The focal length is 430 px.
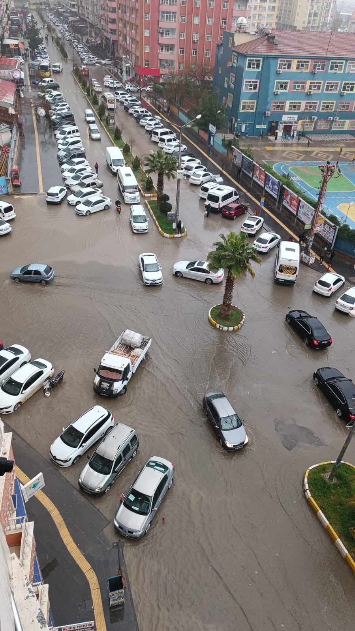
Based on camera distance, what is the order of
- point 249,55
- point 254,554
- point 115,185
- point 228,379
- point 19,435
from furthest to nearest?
point 249,55 → point 115,185 → point 228,379 → point 19,435 → point 254,554

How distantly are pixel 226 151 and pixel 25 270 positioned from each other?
31.4 m

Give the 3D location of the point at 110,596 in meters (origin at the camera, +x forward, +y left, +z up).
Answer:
(12.59, 1.94, -8.18)

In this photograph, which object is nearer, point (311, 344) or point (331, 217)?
point (311, 344)

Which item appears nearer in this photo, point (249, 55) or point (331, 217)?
point (331, 217)

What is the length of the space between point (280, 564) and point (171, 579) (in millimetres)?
3604

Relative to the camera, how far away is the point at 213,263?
75.9 ft

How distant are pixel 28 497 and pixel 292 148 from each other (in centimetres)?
5366

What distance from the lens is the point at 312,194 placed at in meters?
42.0

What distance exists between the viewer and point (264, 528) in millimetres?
15164

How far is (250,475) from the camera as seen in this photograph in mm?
16922

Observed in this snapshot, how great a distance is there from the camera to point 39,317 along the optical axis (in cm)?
2414

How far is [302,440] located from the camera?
18.5 m

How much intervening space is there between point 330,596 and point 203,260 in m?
21.2

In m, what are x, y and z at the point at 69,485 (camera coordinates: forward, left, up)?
(16.11, 4.02, -6.31)

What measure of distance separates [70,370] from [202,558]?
411 inches

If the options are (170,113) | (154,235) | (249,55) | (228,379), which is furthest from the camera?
(170,113)

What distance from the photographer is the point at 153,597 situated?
43.1 feet

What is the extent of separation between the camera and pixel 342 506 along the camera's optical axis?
15.8m

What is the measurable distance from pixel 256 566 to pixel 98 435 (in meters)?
7.50

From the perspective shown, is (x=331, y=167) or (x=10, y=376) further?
(x=331, y=167)

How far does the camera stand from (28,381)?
19.0 m

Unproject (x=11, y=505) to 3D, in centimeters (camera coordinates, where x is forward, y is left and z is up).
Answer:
(941, 361, -414)
